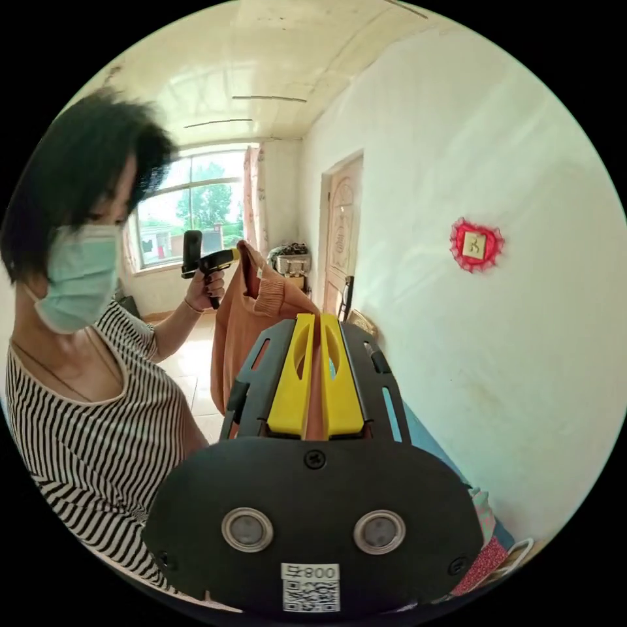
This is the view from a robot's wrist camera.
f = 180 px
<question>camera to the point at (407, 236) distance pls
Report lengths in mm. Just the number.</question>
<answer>1134</answer>
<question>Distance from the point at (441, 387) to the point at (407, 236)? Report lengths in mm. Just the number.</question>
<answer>1076</answer>
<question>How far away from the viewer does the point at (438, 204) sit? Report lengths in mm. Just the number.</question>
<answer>829</answer>
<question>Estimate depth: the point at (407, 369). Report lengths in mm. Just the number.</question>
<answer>1316</answer>
